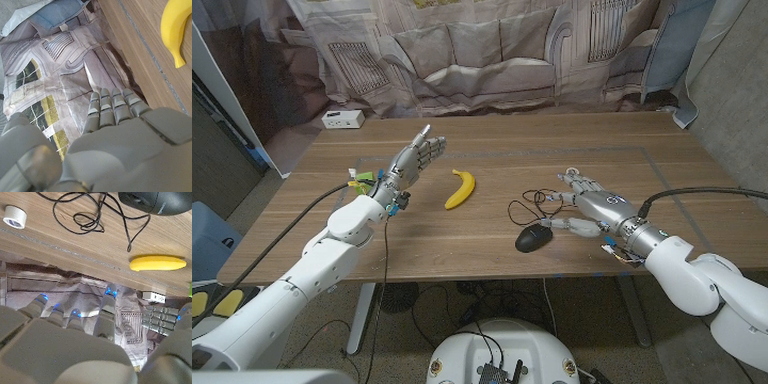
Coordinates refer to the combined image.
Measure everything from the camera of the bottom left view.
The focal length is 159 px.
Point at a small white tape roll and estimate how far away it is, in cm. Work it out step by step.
Position in the image: (12, 216)
Endpoints: (12, 227), (17, 207)
Apparent size = √((17 - 12)² + (227 - 207)²) = 21 px
Physical size ≈ 4.4 cm
Distance from the camera = focal length · physical size / apparent size = 159 · 4.4 / 21 = 33.3 cm
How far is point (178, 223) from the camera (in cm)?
28.0
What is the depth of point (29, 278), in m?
0.69
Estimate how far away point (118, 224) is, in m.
0.32
